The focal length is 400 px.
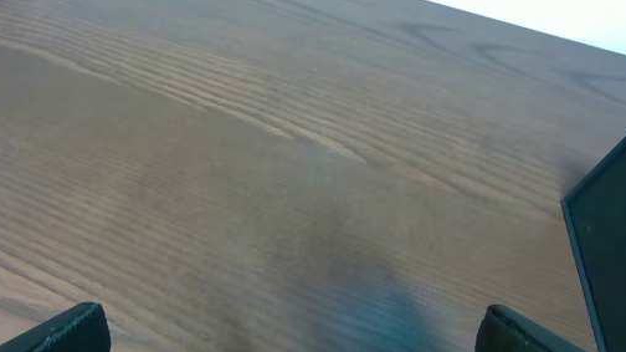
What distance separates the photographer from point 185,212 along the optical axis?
0.857ft

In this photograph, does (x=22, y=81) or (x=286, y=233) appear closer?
(x=286, y=233)

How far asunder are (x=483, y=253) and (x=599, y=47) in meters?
0.427

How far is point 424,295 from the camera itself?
0.821 feet

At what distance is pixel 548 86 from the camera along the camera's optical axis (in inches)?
17.83

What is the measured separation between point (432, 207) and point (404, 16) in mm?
308

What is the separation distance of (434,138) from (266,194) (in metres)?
0.163

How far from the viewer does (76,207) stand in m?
0.249

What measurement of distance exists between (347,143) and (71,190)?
8.09 inches

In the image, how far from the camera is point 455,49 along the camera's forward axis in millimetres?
475

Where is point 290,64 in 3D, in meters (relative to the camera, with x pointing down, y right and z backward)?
(-0.110, -0.023, -0.400)

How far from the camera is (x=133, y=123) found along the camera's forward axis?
1.008ft

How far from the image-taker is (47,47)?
1.163 ft

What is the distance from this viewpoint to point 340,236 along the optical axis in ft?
0.884

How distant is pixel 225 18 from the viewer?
1.444 feet

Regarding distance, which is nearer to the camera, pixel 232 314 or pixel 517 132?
pixel 232 314

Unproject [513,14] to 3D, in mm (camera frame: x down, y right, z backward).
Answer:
(-216, 267, -555)

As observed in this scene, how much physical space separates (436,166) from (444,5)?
0.324m

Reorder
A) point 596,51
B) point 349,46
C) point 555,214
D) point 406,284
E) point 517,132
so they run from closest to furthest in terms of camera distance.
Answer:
point 406,284, point 555,214, point 517,132, point 349,46, point 596,51

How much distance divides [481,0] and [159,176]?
1.609 feet

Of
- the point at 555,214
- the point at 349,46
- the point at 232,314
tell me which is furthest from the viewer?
the point at 349,46

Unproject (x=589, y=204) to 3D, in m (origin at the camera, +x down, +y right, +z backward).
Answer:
(0.020, 0.194, -0.292)

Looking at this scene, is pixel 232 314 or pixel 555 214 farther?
pixel 555 214
